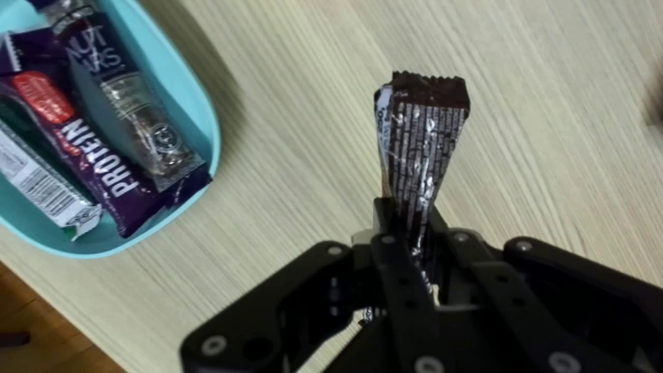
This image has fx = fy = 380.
What's the distance between the spot at (575, 108) and the spot at (307, 87)?
Options: 19.1 centimeters | 39.6 centimeters | 82.3 centimeters | 9.2 centimeters
Answer:
19.1 centimeters
Say whether the spot at (92, 350) sits closer to the lens than the spot at (97, 57) does.
Options: Yes | No
Answer:
No
The spot at (307, 87) is how far from the camera?
Options: 26.8 centimeters | 14.8 centimeters
Answer:
26.8 centimeters
how far away is the spot at (575, 108) from the camera in this shot
Options: 26.9 centimeters | 17.5 centimeters
Answer:
26.9 centimeters
I need the actual distance from the spot at (440, 107) to the spot at (332, 94), not the on-screen one.
Options: 29.3 centimeters | 7.8 centimeters | 15.1 centimeters | 4.0 centimeters
Answer:
15.1 centimeters
What's the 3D distance the spot at (97, 57) to the spot at (92, 350)?
Options: 72.1 centimeters | 281.0 centimeters | 142.3 centimeters
Answer:
142.3 centimeters
Range to the spot at (332, 94)?
Options: 18.4 centimeters | 26.9 centimeters
Answer:
26.9 centimeters
